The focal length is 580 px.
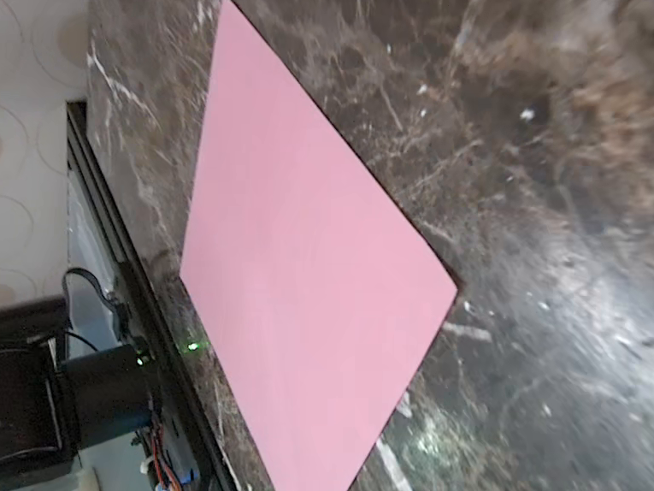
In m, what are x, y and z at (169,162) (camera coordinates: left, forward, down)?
(0.101, 0.376, -0.051)

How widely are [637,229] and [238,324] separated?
0.23 meters

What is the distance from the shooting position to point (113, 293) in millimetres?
509

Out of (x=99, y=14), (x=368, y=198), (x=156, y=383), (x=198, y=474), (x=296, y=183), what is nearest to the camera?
(x=368, y=198)

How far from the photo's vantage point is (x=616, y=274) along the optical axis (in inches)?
5.23

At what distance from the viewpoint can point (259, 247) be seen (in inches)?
11.09

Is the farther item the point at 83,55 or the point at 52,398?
the point at 83,55

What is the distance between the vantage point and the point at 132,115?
0.43 meters

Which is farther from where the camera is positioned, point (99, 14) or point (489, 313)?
point (99, 14)

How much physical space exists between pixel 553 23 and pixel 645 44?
0.078 feet

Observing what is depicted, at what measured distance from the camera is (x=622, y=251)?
131mm

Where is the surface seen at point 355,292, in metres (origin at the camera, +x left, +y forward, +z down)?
(-0.011, 0.221, 0.017)

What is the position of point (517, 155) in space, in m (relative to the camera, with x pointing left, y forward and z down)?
(-0.051, 0.151, -0.023)

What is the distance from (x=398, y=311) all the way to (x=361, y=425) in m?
0.06

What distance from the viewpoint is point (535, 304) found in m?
0.15

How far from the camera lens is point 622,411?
137 millimetres

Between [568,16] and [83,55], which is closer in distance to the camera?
[568,16]

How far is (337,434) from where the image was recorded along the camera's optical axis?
0.25m

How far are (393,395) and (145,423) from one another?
29.0 centimetres

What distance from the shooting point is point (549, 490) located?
0.523 ft

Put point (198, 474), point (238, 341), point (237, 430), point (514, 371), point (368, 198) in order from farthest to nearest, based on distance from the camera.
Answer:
point (198, 474) > point (237, 430) > point (238, 341) > point (368, 198) > point (514, 371)

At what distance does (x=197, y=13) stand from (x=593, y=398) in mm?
258

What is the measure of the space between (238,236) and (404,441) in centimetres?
13.7
